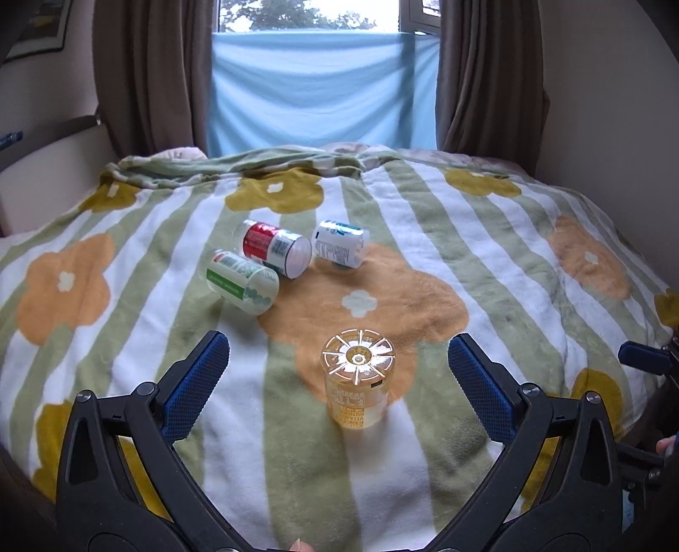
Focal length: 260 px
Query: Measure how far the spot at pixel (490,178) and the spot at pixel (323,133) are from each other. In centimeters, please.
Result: Approximately 76 cm
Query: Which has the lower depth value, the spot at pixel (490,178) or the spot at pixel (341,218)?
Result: The spot at pixel (341,218)
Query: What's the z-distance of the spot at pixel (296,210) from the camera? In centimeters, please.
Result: Approximately 54 cm
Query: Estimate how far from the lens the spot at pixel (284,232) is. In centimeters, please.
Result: Approximately 37 cm
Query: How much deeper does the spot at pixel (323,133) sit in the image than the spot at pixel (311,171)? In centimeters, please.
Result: Approximately 41 cm
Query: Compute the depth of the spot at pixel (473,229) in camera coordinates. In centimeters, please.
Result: Approximately 48 cm
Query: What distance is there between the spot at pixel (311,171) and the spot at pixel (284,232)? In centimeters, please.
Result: Approximately 36 cm
